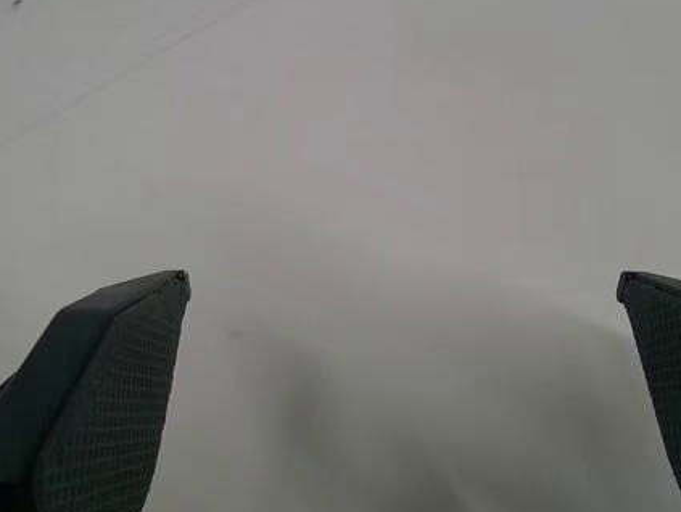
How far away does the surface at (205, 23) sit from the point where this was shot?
291 mm
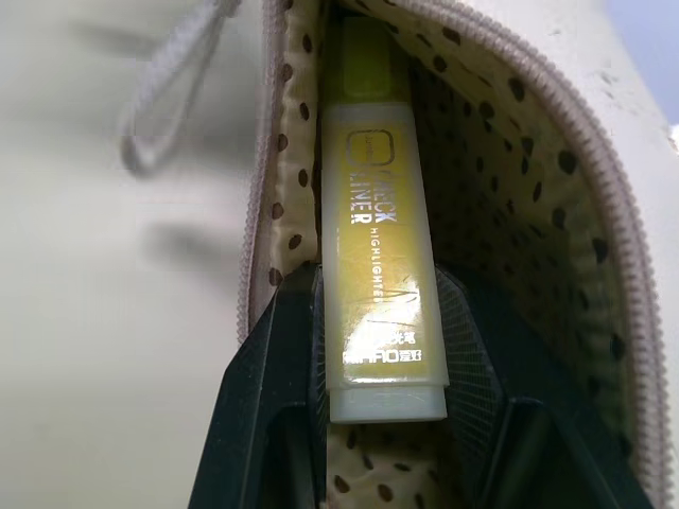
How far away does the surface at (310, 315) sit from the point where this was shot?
75 mm
